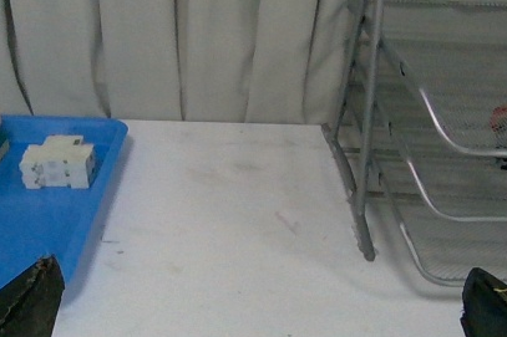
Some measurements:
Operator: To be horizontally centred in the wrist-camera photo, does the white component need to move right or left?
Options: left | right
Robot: right
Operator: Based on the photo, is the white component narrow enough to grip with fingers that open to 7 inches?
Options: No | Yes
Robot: Yes
